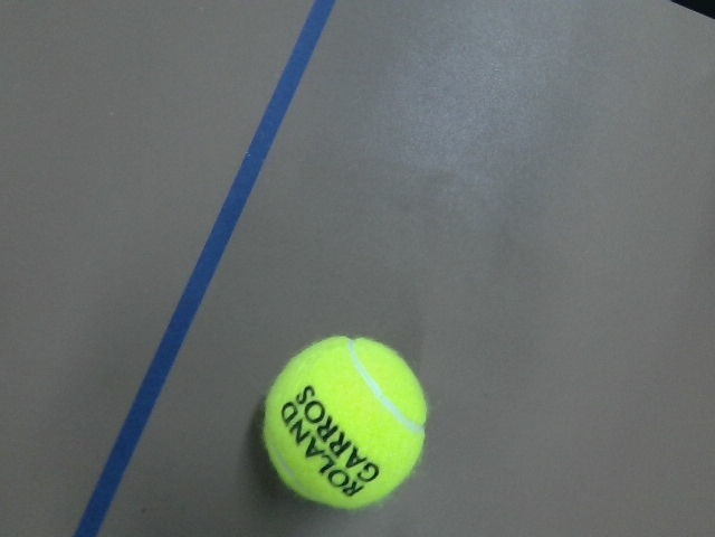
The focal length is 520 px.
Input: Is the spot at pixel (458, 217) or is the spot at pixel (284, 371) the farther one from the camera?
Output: The spot at pixel (458, 217)
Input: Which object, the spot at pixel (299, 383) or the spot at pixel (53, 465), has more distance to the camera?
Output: The spot at pixel (53, 465)
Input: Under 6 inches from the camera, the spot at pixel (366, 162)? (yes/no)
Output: No
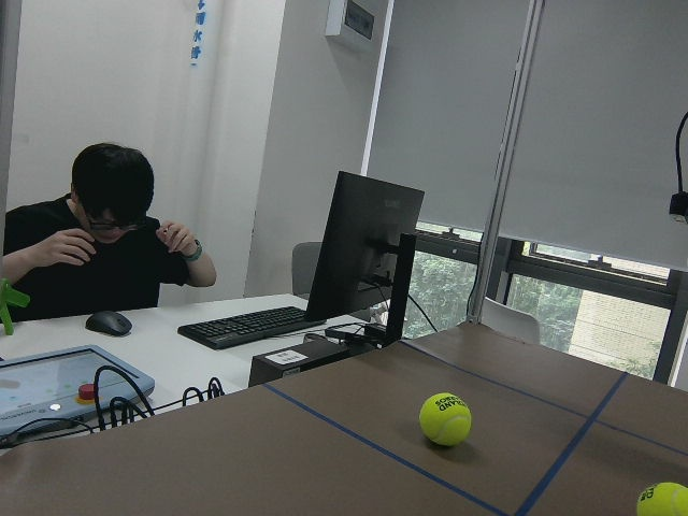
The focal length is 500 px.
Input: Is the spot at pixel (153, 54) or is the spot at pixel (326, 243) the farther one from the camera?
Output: The spot at pixel (153, 54)
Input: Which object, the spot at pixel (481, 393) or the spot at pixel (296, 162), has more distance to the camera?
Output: The spot at pixel (296, 162)
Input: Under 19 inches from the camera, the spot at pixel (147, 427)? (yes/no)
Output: No
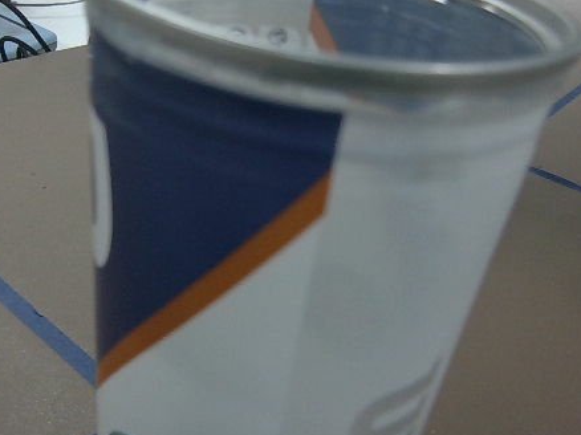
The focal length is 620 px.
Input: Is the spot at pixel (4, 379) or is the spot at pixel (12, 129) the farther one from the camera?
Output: The spot at pixel (12, 129)
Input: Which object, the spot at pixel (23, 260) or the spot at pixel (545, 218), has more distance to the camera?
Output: The spot at pixel (545, 218)
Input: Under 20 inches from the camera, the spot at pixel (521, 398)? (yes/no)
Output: Yes
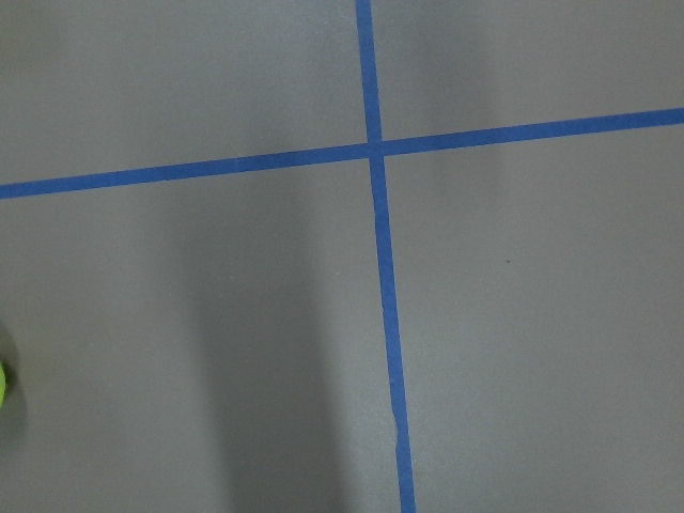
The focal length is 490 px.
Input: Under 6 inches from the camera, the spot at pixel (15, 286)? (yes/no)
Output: No
